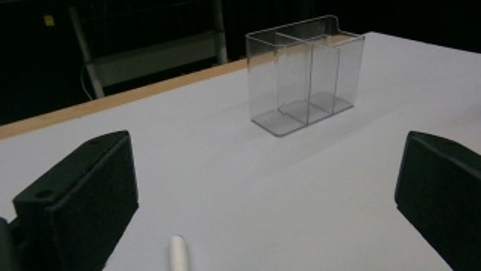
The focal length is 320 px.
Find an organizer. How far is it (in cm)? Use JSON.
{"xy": [304, 55], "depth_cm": 33.3}
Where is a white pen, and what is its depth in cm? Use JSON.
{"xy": [179, 265], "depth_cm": 21.8}
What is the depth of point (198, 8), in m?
2.061
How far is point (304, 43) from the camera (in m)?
0.326
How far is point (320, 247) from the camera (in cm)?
23.6
